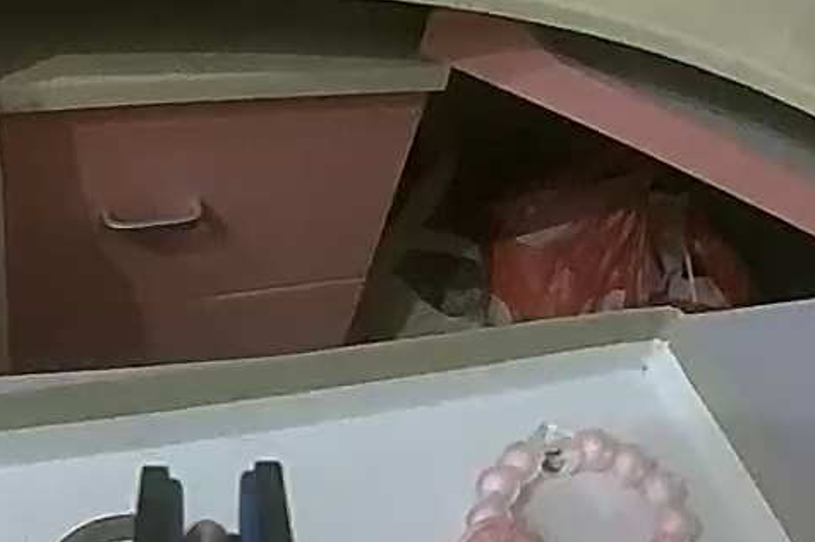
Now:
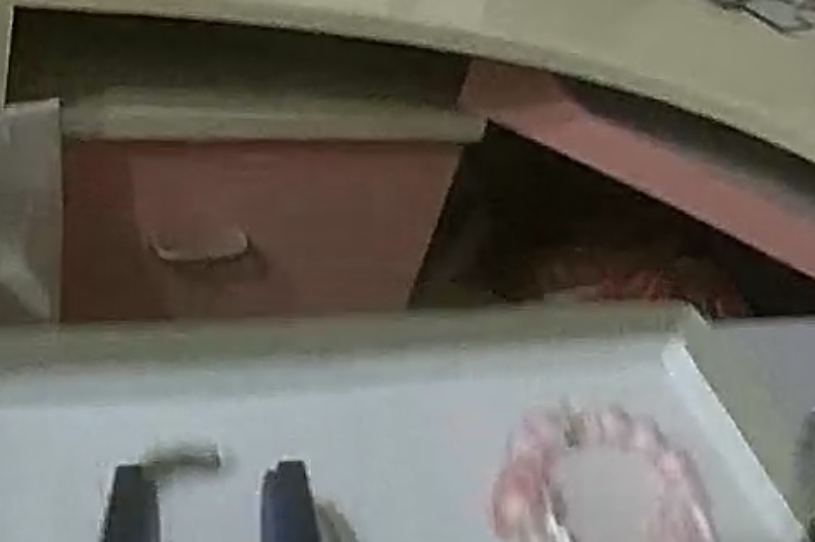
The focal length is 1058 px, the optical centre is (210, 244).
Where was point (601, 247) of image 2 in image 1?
[574, 185]
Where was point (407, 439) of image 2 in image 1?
[368, 480]
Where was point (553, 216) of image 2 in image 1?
[523, 157]
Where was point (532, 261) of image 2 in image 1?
[502, 202]
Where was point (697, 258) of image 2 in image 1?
[674, 194]
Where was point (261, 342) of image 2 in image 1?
[202, 383]
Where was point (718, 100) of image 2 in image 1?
[695, 46]
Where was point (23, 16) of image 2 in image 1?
out of view
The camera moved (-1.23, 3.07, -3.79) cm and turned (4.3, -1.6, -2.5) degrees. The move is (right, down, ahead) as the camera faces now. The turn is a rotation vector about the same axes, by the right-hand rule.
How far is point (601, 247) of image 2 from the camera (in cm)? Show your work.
In image 1: (574, 185)
Lens distortion: too large to triangulate
Depth ≈ 102.2 cm
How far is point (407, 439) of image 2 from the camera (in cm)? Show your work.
In image 1: (368, 480)
Lens distortion: small
With the camera's turn undone = (368, 480) rotated by (-4.3, 1.6, 2.5) degrees = (389, 574)
Disparity in y = 574 - 439 = 135 px
Pixels from centre = 574 - 244 = 330 px
Depth = (focal length × move down - pixels from centre × move ahead) / disparity = (1058 × 3.07 - 330 × (-3.79)) / 135 = (3248.06 - (-1250.7)) / 135 = 4498.76 / 135 = 33.3 cm
